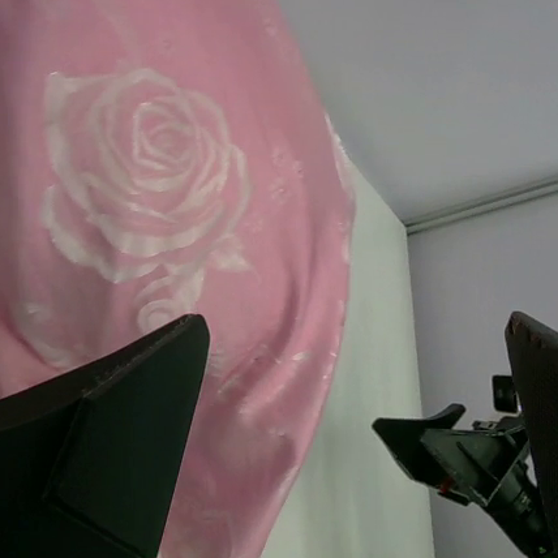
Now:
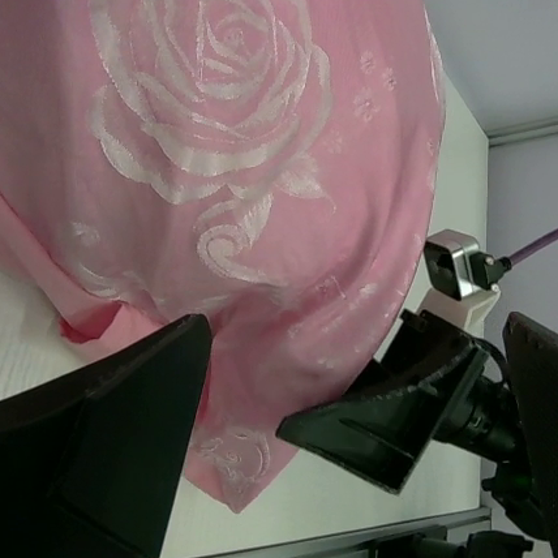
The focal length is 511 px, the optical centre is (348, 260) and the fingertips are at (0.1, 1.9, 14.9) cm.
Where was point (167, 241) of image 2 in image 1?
[110, 316]
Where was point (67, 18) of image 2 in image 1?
[24, 133]
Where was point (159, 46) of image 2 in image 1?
[102, 151]
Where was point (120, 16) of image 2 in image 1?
[69, 129]
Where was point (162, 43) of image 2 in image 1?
[104, 149]
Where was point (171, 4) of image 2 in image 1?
[111, 118]
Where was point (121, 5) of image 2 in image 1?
[70, 121]
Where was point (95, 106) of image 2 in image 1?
[46, 202]
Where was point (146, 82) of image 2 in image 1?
[90, 181]
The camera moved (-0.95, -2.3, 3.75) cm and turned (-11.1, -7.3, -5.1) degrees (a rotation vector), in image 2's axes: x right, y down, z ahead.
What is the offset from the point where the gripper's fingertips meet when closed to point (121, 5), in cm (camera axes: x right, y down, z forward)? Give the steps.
Match in image 1: (70, 121)
Lens distortion: too large to triangulate
Estimated depth ≈ 17.5 cm
Right of the camera = (x - centre x) * depth / focal length = (121 - 348) * 17.5 / 511 = -7.8 cm
Down from the camera = (y - centre y) * depth / focal length = (5 - 260) * 17.5 / 511 = -8.7 cm
From the fingertips = (right, down, depth) - fingertips = (-7.8, -8.7, 17.5) - (0.1, 1.9, 14.9) = (-7.9, -10.6, 2.6) cm
Would closing now pinch that exact spot? no
